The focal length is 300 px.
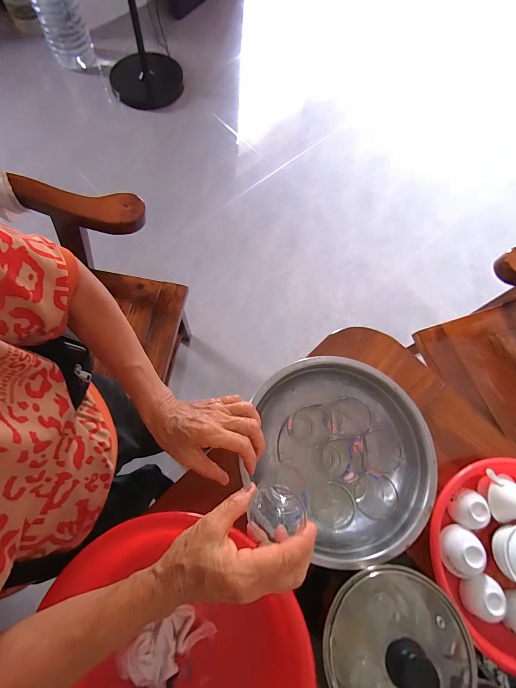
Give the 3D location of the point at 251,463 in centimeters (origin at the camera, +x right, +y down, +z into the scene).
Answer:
(-1.0, 13.0, 33.2)

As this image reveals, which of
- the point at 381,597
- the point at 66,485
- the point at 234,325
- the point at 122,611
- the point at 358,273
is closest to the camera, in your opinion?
the point at 122,611

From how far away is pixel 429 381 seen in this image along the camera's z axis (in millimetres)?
538

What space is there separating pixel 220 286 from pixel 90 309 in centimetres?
106.1

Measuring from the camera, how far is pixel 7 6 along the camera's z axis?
1.639 metres

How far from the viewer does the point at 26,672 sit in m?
0.217

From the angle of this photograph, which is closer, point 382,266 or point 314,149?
point 382,266

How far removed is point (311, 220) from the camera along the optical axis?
60.41 inches

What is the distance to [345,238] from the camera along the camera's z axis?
1.578m

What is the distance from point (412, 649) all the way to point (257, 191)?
167.3cm

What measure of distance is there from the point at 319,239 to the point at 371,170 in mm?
533

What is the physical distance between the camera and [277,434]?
0.487m

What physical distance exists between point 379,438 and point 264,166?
63.84 inches

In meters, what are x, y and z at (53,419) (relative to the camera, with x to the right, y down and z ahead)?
(-0.202, 0.073, 0.278)

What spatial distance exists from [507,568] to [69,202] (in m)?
0.980

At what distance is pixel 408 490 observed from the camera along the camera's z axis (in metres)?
0.435

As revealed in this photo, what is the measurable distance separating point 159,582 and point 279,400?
11.47 inches

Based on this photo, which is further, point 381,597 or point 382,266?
point 382,266

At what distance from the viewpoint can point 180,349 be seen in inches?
48.02

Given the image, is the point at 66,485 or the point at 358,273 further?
the point at 358,273

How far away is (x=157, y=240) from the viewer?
139.8 centimetres

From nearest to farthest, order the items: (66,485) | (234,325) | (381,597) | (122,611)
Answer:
(122,611) < (66,485) < (381,597) < (234,325)

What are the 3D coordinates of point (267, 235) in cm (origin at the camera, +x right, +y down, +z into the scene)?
(3.1, -53.1, 148.7)
